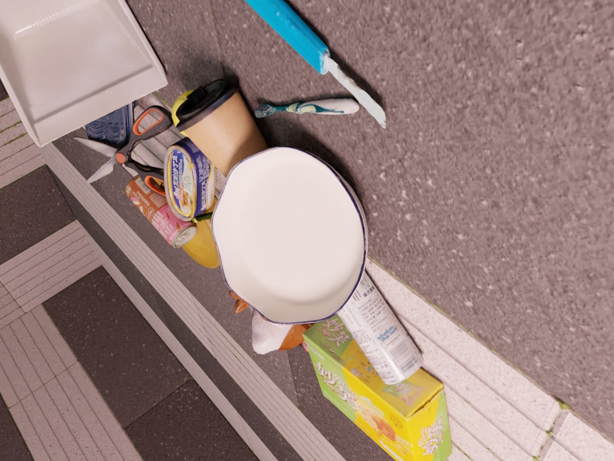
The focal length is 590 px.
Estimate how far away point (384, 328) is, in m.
0.693
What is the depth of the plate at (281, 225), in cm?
67.5
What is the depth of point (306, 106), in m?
0.610
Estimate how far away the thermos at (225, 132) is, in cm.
73.3
